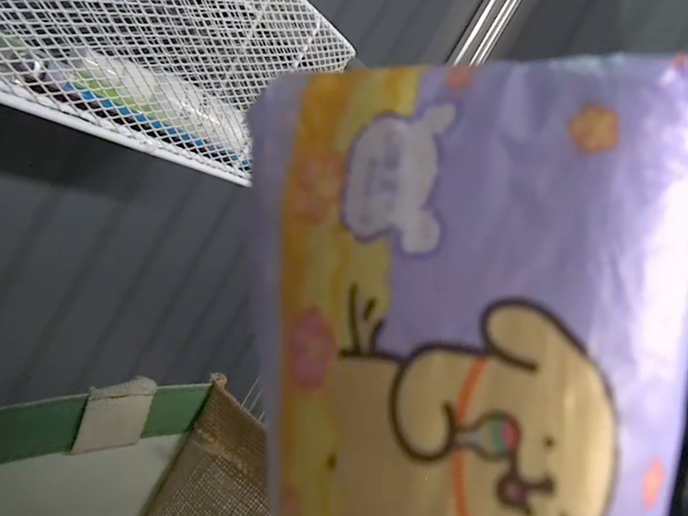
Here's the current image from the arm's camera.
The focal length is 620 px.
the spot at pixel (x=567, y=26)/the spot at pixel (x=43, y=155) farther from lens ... the spot at pixel (x=567, y=26)
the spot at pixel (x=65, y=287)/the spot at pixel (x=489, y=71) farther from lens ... the spot at pixel (x=65, y=287)
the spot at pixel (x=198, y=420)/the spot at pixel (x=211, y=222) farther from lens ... the spot at pixel (x=211, y=222)
